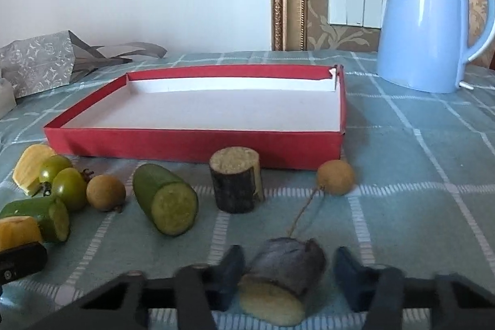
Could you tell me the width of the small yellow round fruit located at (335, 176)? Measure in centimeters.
Around 2.7 centimeters across.
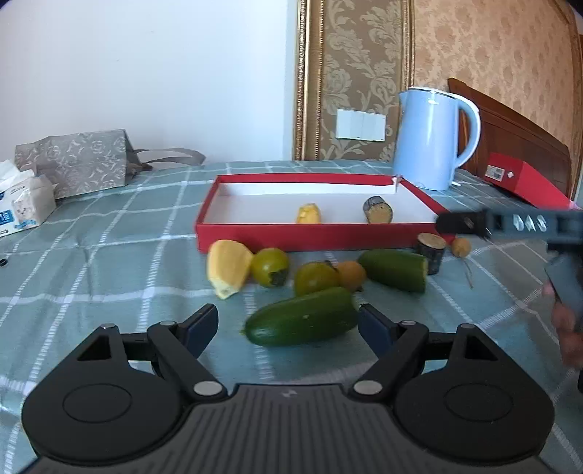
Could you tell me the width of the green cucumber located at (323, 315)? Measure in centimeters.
Around 3.1 centimeters across.
